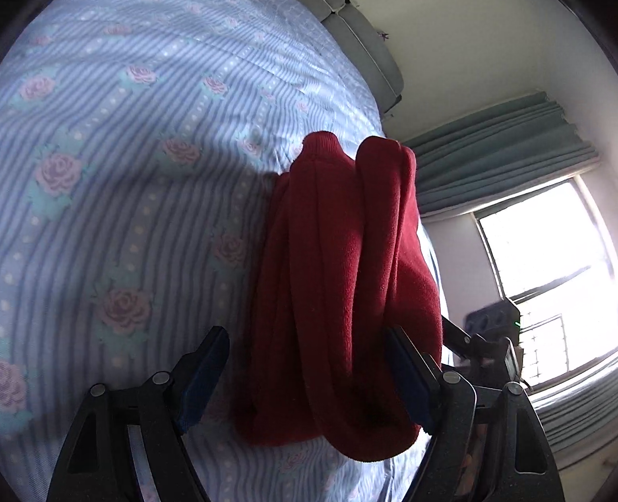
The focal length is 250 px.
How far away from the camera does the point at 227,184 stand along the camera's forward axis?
0.142 metres

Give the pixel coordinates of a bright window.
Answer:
(555, 282)

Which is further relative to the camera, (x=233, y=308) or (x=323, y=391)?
(x=233, y=308)

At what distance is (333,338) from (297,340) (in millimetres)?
19

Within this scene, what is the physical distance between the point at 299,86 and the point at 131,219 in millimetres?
328

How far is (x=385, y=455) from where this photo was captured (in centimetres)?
7.8

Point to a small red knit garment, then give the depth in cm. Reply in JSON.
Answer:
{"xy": [339, 282], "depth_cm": 9.9}

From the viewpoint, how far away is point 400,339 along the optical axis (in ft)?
0.311

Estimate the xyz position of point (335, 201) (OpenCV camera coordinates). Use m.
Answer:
(0.012, -0.023, 0.114)

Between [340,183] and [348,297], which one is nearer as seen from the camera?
[348,297]

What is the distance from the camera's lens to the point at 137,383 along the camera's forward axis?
67 mm

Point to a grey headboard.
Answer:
(364,51)

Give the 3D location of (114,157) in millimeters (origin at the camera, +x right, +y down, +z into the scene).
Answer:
(-92, -47, 83)

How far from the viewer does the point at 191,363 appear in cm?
7.5

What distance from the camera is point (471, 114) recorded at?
182.8 centimetres

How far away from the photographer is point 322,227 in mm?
107

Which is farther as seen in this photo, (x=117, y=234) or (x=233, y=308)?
(x=233, y=308)

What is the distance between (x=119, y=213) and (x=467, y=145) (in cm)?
248.8

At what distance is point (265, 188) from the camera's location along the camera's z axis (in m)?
0.170

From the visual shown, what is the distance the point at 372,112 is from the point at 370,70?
1.665 ft
